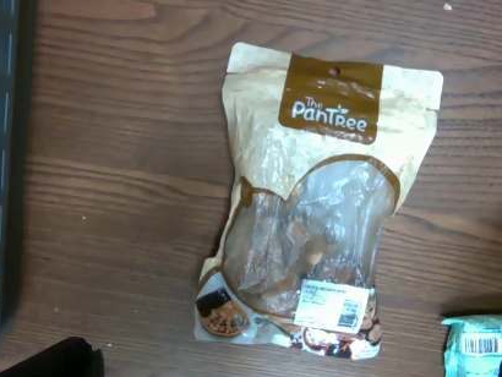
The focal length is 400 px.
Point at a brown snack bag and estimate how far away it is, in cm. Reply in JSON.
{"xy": [331, 120], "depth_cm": 27.9}
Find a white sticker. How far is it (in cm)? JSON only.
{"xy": [331, 306], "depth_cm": 28.9}
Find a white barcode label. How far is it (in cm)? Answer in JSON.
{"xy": [478, 343], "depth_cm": 30.9}
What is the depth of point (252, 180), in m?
0.28
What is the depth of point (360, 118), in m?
0.28
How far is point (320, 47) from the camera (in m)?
0.30
